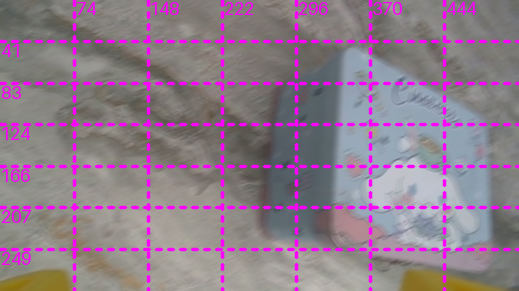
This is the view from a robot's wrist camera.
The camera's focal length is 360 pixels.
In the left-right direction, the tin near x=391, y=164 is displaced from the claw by 101 mm right.
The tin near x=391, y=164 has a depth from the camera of 232 mm.
